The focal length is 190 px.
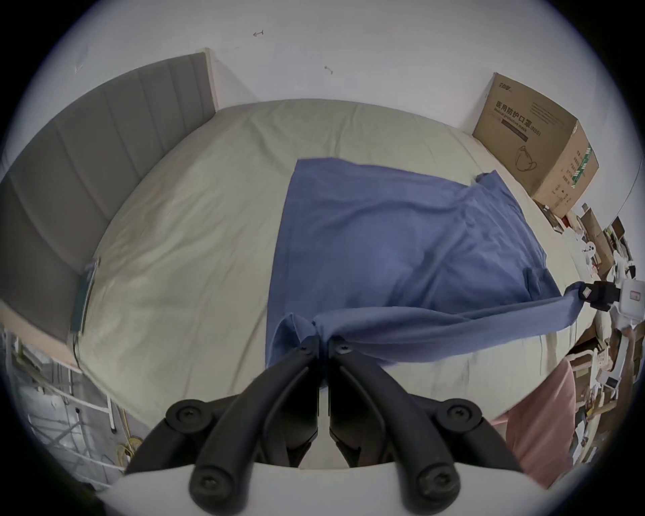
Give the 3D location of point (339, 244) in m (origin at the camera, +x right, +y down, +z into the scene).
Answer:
(0.022, -0.019, 0.259)

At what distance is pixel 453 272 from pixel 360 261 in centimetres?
14.4

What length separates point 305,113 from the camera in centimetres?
57.2

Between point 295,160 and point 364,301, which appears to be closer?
point 364,301

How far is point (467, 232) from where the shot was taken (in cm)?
29.1

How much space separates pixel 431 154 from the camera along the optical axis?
0.453m

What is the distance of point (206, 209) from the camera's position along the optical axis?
28.9cm

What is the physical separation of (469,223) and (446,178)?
15.1 cm

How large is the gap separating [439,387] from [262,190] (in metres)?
0.396

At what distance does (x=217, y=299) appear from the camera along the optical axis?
20.8cm

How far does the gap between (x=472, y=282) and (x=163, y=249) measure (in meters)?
0.491

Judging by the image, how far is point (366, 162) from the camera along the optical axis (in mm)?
382

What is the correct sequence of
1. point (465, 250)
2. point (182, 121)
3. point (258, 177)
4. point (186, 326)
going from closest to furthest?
point (186, 326)
point (465, 250)
point (258, 177)
point (182, 121)

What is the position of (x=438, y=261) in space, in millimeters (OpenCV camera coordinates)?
(170, 4, 248)

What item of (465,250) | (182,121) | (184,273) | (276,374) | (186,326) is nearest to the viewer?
(276,374)

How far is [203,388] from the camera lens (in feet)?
0.495

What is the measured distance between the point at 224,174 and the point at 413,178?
0.406 m

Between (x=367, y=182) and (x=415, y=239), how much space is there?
145 mm

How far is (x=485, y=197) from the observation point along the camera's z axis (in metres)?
0.357

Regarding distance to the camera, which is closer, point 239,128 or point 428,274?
point 428,274

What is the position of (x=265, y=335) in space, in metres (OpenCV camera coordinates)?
(-0.062, 0.083, 0.192)

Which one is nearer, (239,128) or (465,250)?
(465,250)

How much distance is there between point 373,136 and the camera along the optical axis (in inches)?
18.66
